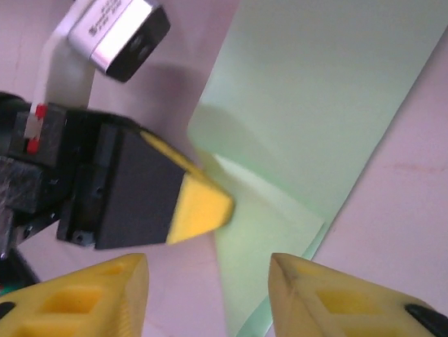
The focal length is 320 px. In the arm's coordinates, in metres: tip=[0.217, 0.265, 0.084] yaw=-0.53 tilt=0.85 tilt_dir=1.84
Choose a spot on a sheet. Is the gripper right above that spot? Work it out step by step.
Sheet: pixel (328, 82)
Where the gripper would land: (306, 237)
Gap right in the image ≈ 0.012 m
Gap up in the image ≈ 0.072 m
Image right, in the arm's axes = (cos(yaw), sin(yaw)) = (cos(-0.53), sin(-0.53)) = (0.863, -0.506)
Image up, in the arm's axes = (-sin(yaw), cos(yaw)) = (0.506, 0.863)
Move = gap right · image right + gap up · image up = 0.012 · (0.863, -0.506) + 0.072 · (0.506, 0.863) = (0.047, 0.056) m
Target = tip + move = (0.217, 0.265) + (0.047, 0.056) = (0.264, 0.321) m
Length of the move = √(0.047² + 0.056²) = 0.073 m
Lined up (within 0.02 m)? 0.073 ≥ 0.02, so no
